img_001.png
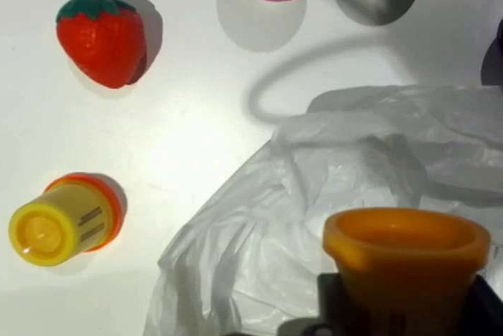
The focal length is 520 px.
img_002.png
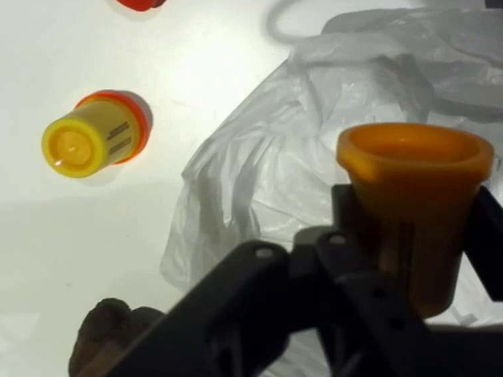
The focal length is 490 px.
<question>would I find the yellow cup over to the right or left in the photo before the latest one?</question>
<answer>left</answer>
